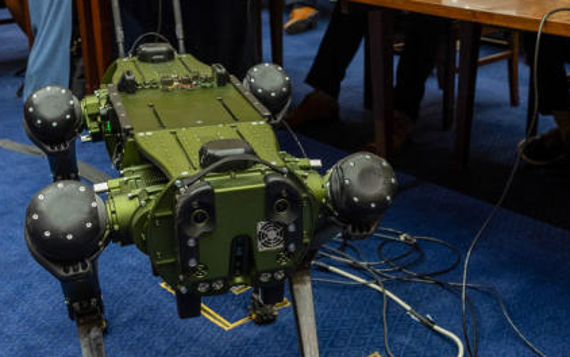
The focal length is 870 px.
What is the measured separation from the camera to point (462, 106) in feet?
8.93

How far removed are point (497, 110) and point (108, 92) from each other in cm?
213

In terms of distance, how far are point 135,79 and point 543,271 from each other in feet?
3.45

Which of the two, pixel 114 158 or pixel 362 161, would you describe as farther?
pixel 114 158

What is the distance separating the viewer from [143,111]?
1567 millimetres

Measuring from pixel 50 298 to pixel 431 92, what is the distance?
2.20 m

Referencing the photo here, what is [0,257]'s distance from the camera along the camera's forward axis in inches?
89.9

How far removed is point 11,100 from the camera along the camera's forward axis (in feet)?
12.4

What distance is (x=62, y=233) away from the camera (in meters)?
1.15

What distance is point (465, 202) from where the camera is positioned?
2.51 m

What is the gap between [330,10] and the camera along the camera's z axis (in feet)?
18.8

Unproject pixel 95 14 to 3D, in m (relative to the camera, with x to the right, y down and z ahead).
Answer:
(-0.68, -0.60, 3.23)

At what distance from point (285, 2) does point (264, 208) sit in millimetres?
4756

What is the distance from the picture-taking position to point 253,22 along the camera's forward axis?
324 cm

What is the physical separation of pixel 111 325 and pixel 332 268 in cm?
53

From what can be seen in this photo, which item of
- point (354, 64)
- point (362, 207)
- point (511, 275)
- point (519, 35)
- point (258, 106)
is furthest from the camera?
point (354, 64)

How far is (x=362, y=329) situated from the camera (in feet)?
6.08

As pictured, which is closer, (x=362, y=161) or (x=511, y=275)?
(x=362, y=161)

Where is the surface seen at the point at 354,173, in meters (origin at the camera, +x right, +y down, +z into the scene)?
(0.10, -0.01, 1.21)

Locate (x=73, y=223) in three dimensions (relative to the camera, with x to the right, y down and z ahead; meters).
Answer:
(-0.27, 0.06, 1.15)

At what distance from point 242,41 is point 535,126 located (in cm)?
123

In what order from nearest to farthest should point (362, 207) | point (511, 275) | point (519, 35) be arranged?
point (362, 207) < point (511, 275) < point (519, 35)

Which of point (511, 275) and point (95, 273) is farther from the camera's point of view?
point (511, 275)
